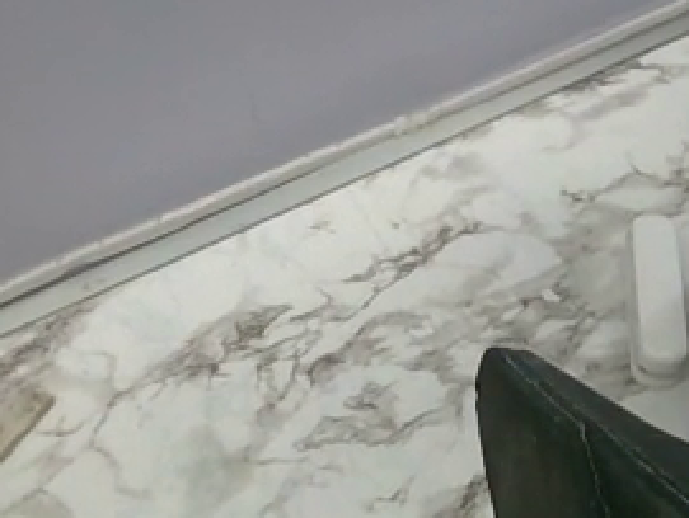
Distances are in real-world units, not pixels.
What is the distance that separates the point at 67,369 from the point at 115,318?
48mm

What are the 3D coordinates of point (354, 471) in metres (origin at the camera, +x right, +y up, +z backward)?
(0.005, -0.128, -0.609)

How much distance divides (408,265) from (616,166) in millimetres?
165

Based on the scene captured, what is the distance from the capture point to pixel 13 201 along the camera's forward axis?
64.3 centimetres

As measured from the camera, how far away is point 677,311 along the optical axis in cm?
61.2

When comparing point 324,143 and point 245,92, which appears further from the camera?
point 324,143

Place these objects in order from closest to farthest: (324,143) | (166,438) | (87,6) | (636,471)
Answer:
(636,471) < (87,6) < (166,438) < (324,143)

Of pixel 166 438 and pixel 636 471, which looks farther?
pixel 166 438

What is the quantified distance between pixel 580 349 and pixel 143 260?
0.302 meters

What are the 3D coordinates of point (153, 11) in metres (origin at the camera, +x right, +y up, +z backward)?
(-0.113, 0.146, -0.577)

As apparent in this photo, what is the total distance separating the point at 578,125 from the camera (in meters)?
0.737

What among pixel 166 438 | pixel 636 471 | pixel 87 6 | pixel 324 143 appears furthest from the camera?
pixel 324 143

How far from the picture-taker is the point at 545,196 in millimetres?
706

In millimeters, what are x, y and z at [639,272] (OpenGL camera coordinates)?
(179, -8, -629)

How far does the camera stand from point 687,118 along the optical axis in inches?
28.92

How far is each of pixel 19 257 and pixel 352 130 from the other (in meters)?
0.259

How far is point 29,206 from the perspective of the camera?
653 millimetres

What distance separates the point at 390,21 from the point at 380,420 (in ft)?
0.871

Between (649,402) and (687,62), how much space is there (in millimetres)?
282

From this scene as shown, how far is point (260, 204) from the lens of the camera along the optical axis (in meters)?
0.722

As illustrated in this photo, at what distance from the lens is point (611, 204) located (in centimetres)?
70.0

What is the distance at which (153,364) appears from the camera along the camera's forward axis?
65.6cm

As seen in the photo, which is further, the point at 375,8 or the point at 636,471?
the point at 375,8
